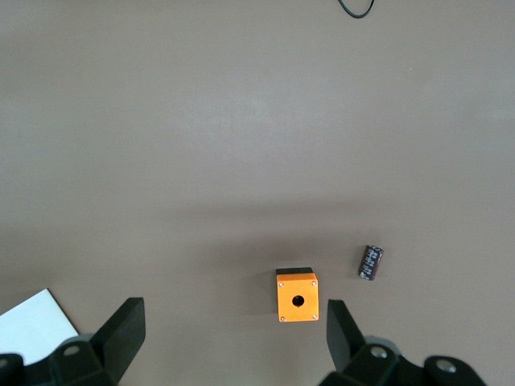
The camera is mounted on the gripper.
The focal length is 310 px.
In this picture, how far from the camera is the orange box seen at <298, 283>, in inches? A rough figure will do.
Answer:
22
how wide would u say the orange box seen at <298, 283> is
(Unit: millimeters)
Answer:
71
